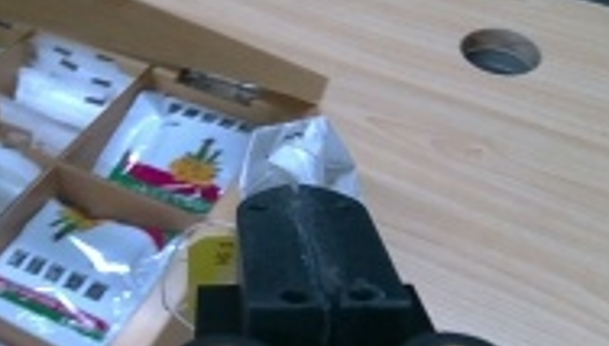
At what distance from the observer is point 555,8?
1.640ft

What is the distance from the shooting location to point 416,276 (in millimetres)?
338

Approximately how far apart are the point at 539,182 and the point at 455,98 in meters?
0.075

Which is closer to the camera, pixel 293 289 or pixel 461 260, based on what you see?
pixel 293 289

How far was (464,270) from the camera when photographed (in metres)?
0.341

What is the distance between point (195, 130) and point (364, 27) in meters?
0.213

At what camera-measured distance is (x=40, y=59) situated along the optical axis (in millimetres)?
339

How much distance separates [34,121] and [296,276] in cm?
24.6

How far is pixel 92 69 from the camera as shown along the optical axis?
0.331m

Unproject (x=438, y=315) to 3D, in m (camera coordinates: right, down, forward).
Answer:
(0.060, 0.065, 0.323)

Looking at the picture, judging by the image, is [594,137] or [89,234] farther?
[594,137]

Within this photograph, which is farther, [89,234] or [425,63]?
[425,63]

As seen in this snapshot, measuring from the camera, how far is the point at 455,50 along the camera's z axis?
0.463m

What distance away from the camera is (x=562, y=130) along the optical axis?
41.3 cm

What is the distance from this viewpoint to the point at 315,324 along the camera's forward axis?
0.080 m

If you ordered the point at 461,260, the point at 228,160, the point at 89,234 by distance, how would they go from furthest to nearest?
the point at 461,260 → the point at 228,160 → the point at 89,234

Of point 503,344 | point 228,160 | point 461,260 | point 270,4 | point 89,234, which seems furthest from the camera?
point 270,4

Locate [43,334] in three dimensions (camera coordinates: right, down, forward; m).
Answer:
(-0.090, 0.056, 0.234)

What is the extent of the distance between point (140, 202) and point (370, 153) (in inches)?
6.40

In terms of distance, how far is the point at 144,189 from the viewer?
282 mm

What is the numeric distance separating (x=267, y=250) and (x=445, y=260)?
264 millimetres

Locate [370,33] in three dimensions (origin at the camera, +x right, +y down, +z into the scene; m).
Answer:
(0.042, -0.091, 0.471)

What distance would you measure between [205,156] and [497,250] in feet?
0.506
